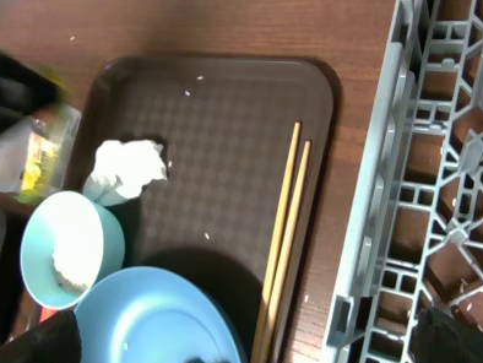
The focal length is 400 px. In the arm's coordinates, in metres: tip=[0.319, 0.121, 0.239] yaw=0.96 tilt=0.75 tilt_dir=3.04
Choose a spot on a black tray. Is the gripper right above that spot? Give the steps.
Black tray: at (218, 107)
Where the gripper would land: (381, 302)
Offset right in the image ≈ -0.148 m
Offset up in the image ≈ 0.191 m
Image right, in the arm's axes = (cos(yaw), sin(yaw)) = (cos(0.96), sin(0.96)) = (0.574, 0.819)
Image up, in the arm's axes = (-sin(yaw), cos(yaw)) = (-0.819, 0.574)
Move = offset right × image right + offset up × image up = -0.148 × (0.574, 0.819) + 0.191 × (-0.819, 0.574) = (-0.241, -0.012) m
New position = tip + move = (0.319, 0.121) + (-0.241, -0.012) = (0.078, 0.109) m
Distance to move = √((-0.241)² + (-0.012)²) = 0.241 m
Lined up (within 0.02 m)? 0.241 ≥ 0.02, so no
